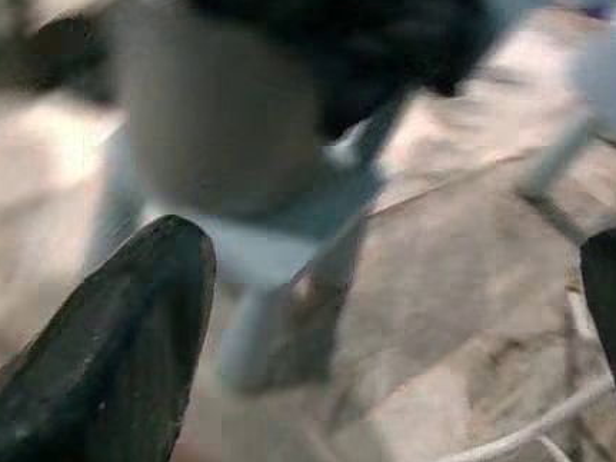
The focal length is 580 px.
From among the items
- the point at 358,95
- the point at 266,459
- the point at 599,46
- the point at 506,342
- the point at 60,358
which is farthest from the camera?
the point at 506,342

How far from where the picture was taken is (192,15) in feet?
1.436

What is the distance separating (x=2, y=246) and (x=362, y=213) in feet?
1.850

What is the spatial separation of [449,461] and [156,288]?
87.8cm

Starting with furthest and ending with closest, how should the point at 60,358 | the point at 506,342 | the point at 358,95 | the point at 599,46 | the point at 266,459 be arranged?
the point at 506,342
the point at 266,459
the point at 358,95
the point at 599,46
the point at 60,358

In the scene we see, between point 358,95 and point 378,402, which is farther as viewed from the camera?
point 378,402

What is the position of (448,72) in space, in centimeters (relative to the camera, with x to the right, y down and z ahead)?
(13.5, -15.3, 53.9)

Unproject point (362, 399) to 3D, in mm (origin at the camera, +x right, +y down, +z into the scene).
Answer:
(91, 276, 952)

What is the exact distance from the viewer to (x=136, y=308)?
72 millimetres

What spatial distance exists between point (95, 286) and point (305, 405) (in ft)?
2.915

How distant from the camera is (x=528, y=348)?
3.615 feet

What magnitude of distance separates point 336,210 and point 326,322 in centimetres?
27.5

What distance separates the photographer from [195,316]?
0.095 meters

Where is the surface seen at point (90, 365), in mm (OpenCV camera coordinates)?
(-23, 14, 63)

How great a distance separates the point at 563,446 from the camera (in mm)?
996

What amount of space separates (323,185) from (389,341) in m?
0.352

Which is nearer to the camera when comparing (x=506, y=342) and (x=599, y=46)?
(x=599, y=46)

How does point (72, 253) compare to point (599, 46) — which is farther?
point (72, 253)

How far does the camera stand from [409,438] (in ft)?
3.066

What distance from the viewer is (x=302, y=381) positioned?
3.100 ft

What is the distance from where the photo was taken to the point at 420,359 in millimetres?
1024

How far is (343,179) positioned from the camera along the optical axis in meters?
0.841

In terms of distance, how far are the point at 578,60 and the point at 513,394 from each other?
33.88 inches
